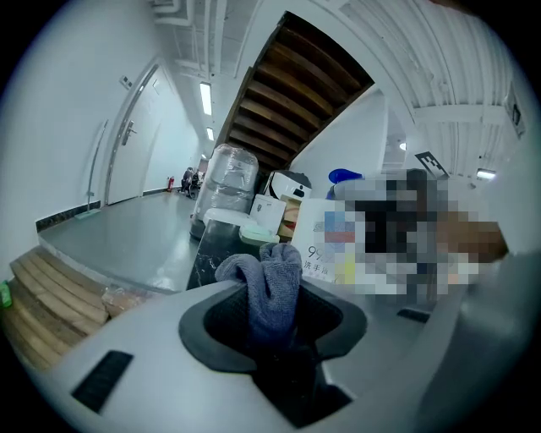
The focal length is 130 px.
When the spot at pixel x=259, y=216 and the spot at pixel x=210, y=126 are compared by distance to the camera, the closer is the spot at pixel x=259, y=216.
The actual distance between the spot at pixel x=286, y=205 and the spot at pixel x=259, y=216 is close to 1.0ft.
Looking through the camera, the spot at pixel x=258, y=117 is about 5.3ft away.
